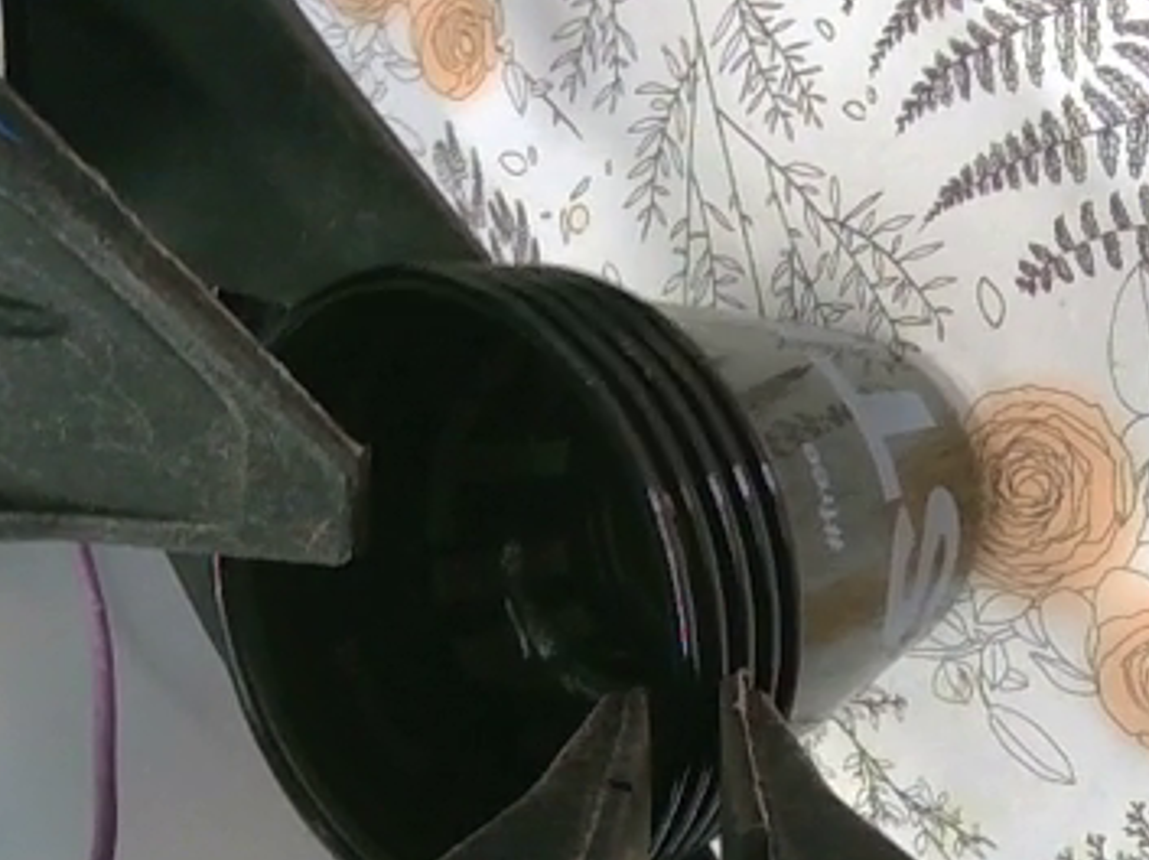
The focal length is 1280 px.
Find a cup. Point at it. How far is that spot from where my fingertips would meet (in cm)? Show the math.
Where the fingertips would meet: at (685, 716), depth ≈ 14.9 cm
Cup: at (548, 568), depth ≈ 19.7 cm
Ahead = object depth - fingertip depth = 19.7 - 14.9 = 4.8 cm
Right of the fingertips ≈ -2.2 cm
Down from the fingertips ≈ -1.7 cm
Straight-line distance = √(ahead² + right² + down²) = √(4.8² + (-2.2)² + (-1.7)²) = 5.5 cm
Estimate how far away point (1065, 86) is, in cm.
22.0
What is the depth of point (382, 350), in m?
0.174
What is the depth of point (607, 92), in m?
0.278
